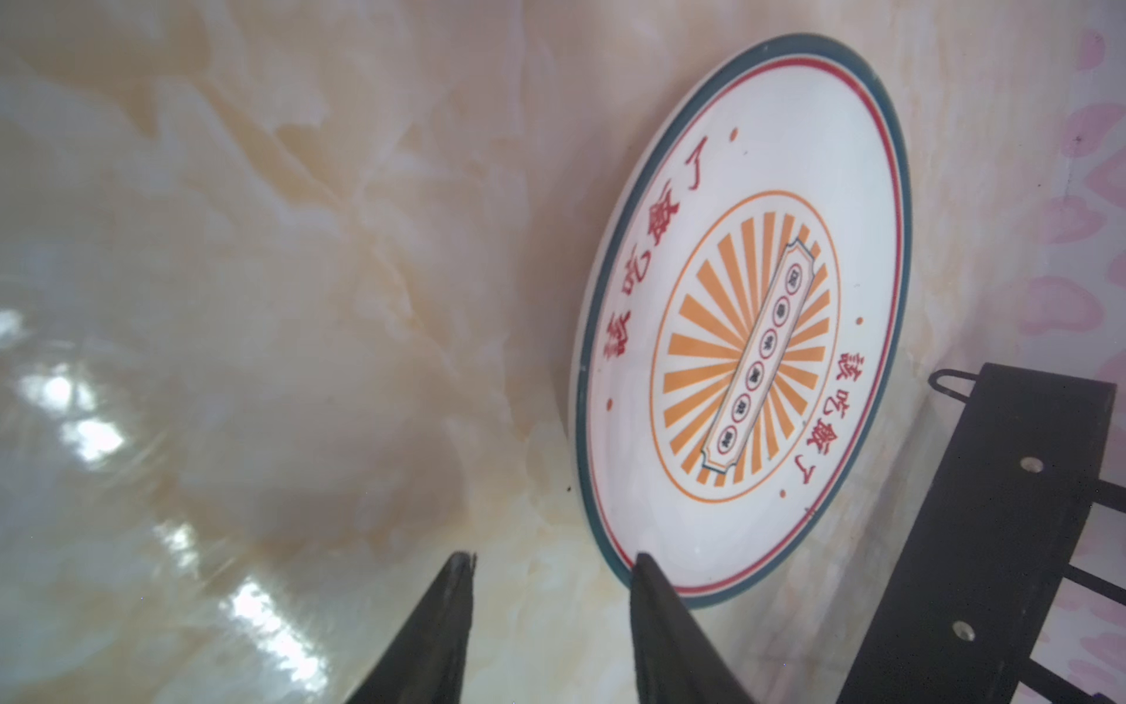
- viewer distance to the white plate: 5.7 inches
